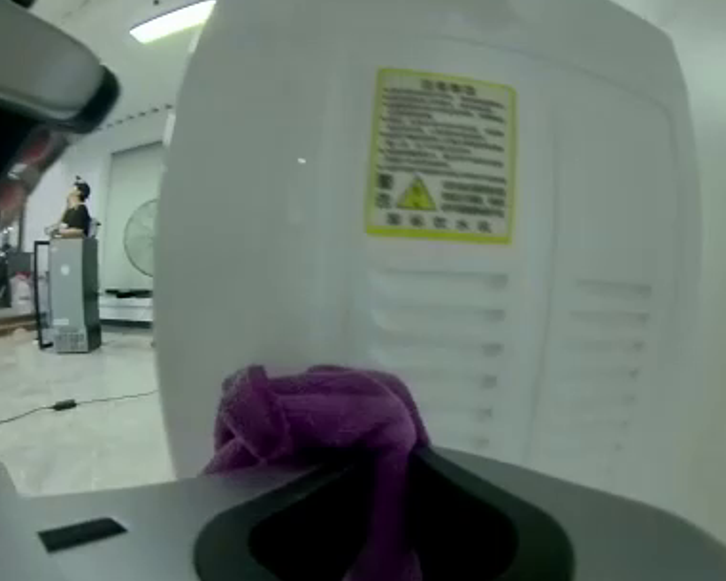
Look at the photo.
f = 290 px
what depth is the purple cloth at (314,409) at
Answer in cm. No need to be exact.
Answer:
10 cm
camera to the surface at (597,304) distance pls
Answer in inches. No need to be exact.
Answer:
4 in
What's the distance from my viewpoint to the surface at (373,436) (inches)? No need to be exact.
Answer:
4 in
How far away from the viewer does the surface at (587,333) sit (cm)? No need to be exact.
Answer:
10 cm
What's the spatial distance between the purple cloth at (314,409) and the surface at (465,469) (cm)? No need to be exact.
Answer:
5 cm
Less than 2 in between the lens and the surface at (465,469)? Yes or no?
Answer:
no
